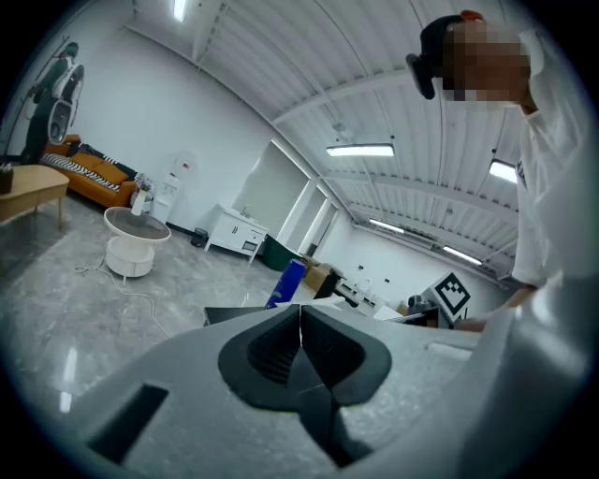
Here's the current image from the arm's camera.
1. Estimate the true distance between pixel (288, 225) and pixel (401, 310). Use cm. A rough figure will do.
around 439 cm
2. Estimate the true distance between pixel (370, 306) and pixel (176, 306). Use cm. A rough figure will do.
around 530 cm
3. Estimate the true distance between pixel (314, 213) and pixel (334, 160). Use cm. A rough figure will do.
around 187 cm
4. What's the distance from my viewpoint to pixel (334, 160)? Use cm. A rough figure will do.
around 309 cm
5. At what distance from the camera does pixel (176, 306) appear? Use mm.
around 907 mm
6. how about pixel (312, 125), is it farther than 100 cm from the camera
yes
